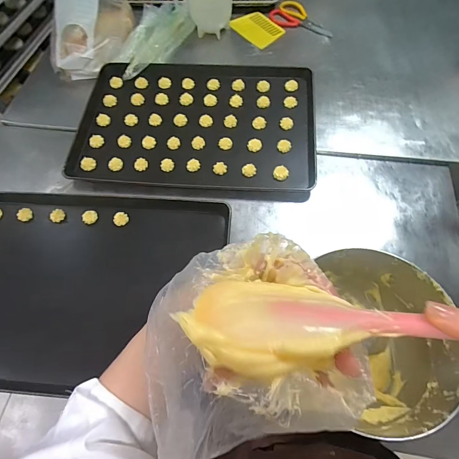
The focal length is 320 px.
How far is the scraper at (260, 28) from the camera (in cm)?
102.4
